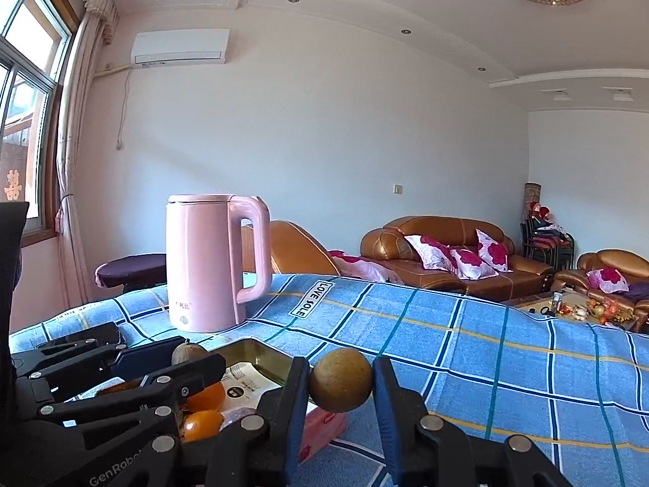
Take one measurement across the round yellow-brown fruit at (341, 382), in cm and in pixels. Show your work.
True span ≈ 2.4 cm
Endpoints: (327, 353), (354, 408)
Span in pixels = √((354 - 327)² + (408 - 353)²) = 61 px
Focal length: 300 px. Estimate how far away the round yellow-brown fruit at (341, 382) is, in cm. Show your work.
Depth = focal length · true span / span in pixels = 300 · 2.4 / 61 = 11.8 cm
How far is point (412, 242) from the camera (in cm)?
242.7
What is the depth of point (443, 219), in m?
2.838
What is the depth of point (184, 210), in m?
0.392
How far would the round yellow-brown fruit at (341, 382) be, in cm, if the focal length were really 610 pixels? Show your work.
Depth = focal length · true span / span in pixels = 610 · 2.4 / 61 = 24.0 cm
